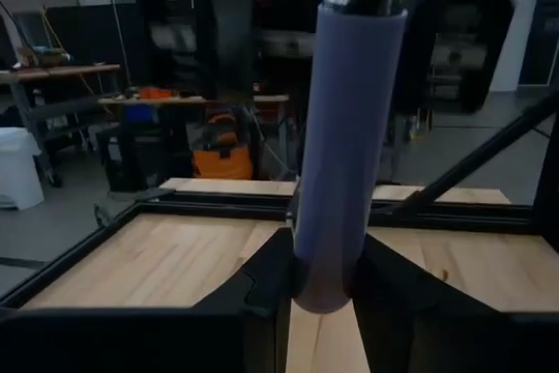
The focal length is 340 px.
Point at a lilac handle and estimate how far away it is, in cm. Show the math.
Location: (340, 155)
Opposite edges: (304, 149), (379, 160)
Span in pixels = sqrt((379 - 304)^2 + (160 - 149)^2) = 76 px
Real span: about 1.7 cm
Distance from the camera = focal length * real span / span in pixels = 340 * 1.7 / 76 = 7.6 cm
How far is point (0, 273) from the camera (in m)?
1.92
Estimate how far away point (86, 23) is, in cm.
408.9
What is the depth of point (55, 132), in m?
3.35
